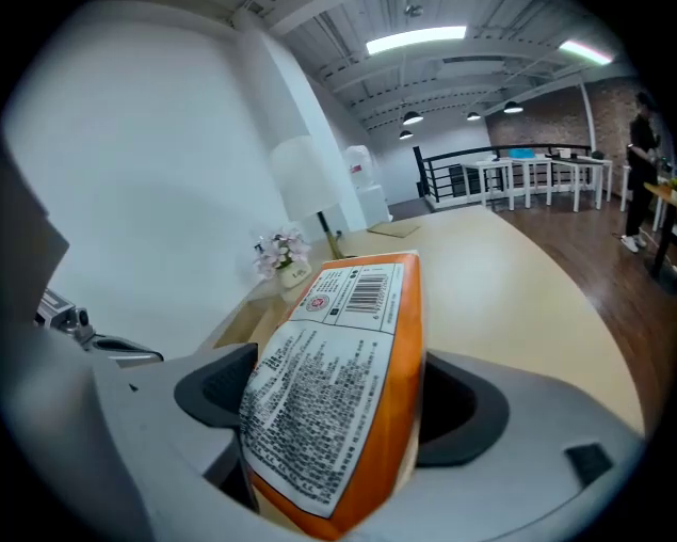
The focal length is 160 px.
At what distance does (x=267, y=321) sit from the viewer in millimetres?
296

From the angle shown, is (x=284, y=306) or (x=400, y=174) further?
(x=400, y=174)

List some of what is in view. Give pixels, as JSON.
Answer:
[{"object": "orange tissue pack", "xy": [349, 362]}]

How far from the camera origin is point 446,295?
0.879ft

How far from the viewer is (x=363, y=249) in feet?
1.87

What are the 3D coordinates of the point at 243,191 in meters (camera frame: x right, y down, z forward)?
(-0.454, -0.381, 0.660)

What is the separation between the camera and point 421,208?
3.11 m

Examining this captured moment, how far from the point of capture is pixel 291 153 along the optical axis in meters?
0.29

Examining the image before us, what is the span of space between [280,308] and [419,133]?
6266 mm

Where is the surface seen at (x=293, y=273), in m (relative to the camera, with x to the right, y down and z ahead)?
(-0.146, 0.009, 0.513)

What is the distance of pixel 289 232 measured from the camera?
475 mm

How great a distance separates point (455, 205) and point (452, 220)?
9.337 feet

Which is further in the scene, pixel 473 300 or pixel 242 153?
pixel 242 153

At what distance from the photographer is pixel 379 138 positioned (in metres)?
4.36

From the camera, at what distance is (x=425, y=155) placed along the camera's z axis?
4.05 m

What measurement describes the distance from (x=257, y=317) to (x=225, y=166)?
2.278 ft

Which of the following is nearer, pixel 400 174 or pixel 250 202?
pixel 250 202

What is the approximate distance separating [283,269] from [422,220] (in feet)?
1.84
